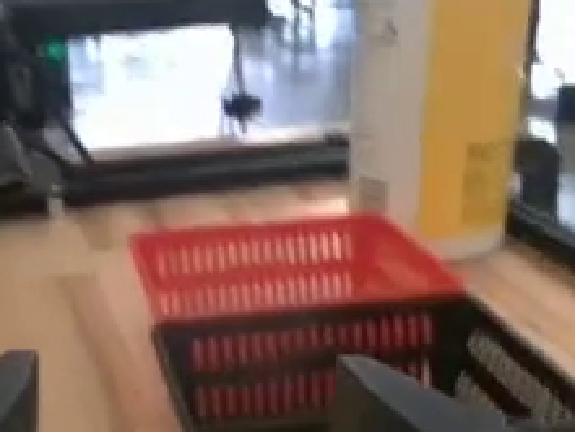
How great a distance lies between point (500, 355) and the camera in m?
0.39

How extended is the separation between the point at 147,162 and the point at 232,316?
381 millimetres

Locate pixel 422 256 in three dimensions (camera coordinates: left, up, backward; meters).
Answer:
(-0.068, -0.021, -0.464)

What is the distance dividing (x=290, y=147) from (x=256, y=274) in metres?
0.31

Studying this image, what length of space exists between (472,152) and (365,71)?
0.280 feet

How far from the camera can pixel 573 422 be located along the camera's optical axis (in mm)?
323

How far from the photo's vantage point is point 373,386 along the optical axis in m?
0.10

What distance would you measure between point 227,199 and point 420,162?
0.654ft

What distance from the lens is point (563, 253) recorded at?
59.6 cm

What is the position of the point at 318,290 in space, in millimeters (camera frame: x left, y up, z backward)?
(-16, -44, -518)

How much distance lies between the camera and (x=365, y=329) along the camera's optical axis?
0.41 metres

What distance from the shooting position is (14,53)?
2.055 ft

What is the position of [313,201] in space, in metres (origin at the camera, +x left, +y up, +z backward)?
(-0.018, 0.011, -0.712)

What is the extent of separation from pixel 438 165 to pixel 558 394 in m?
0.24

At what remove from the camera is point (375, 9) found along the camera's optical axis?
1.829 feet

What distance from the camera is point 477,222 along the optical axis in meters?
0.59

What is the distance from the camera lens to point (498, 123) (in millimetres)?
577
